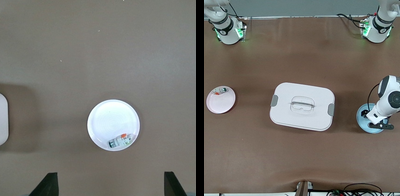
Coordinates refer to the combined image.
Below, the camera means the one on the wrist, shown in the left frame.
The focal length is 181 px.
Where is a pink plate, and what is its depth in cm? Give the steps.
Position in the image: (113, 119)
Opposite edges: (87, 125), (139, 125)
Size in the image = 139 - 87 = 52 px
Physical size ≈ 18.5 cm
Depth = focal length * physical size / size in the image = 181 * 18.5 / 52 = 64.4 cm
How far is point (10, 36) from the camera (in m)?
0.620
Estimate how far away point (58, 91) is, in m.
0.641
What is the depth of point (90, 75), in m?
0.631
